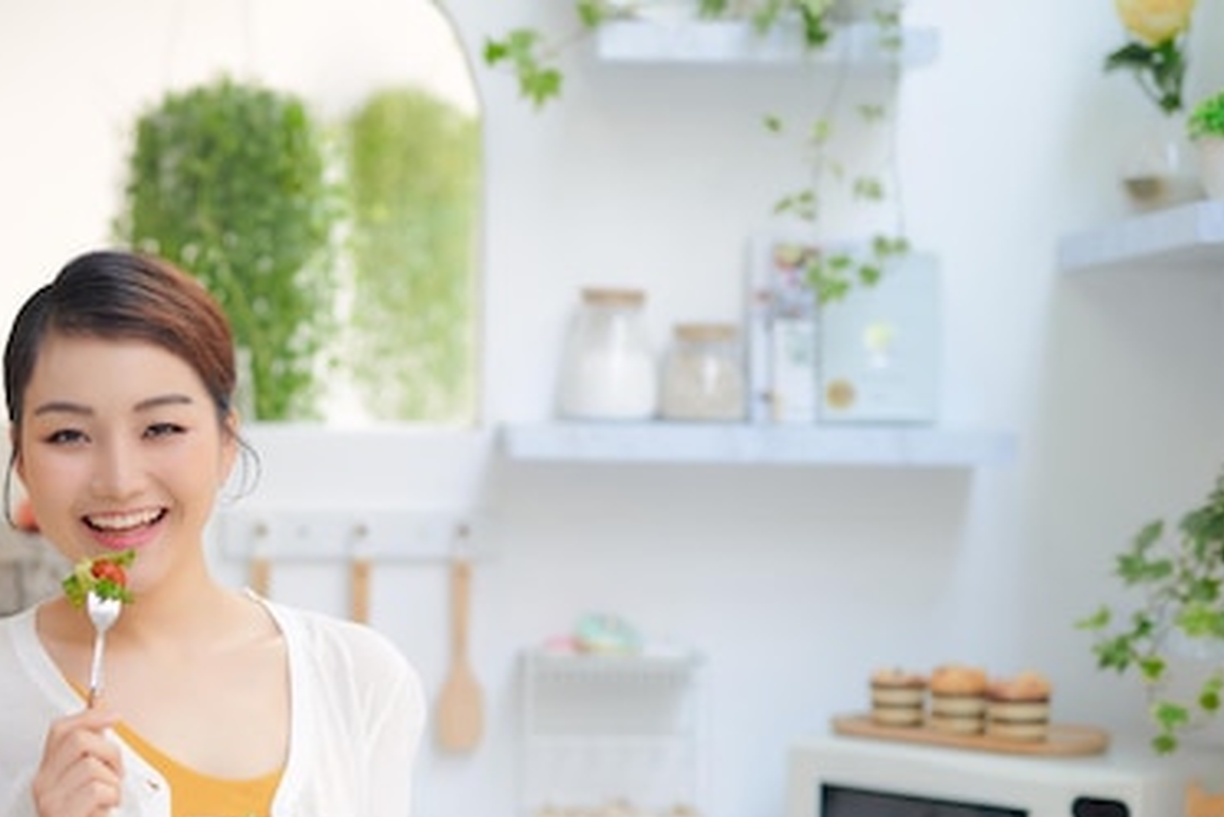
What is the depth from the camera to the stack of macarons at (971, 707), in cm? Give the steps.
Edges: (869, 691), (1050, 707)
Actual size parallel to the image plane ≈ 22.9 cm
Size in pixels = sqrt((1050 - 869)^2 + (707 - 691)^2) = 182 px
Focal length ≈ 2520 px
Distance from the camera = focal length * actual size / size in pixels = 2520 * 22.9 / 182 = 317.1 cm
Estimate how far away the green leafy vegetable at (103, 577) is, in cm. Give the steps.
Edges: (63, 580), (128, 579)
Actual size parallel to the image plane ≈ 5.0 cm
Size in pixels = sqrt((128 - 63)^2 + (580 - 579)^2) = 65 px
Distance from the camera = focal length * actual size / size in pixels = 2520 * 5.0 / 65 = 193.8 cm
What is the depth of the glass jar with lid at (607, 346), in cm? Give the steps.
Edges: (606, 287), (606, 420)
Actual size parallel to the image plane ≈ 17.7 cm
Size in pixels = 420 - 287 = 133 px
Distance from the camera = focal length * actual size / size in pixels = 2520 * 17.7 / 133 = 335.4 cm
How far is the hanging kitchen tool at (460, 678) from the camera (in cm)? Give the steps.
Edges: (459, 524), (459, 756)
Actual size parallel to the image plane ≈ 32.1 cm
Size in pixels = 756 - 524 = 232 px
Distance from the camera = focal length * actual size / size in pixels = 2520 * 32.1 / 232 = 348.7 cm
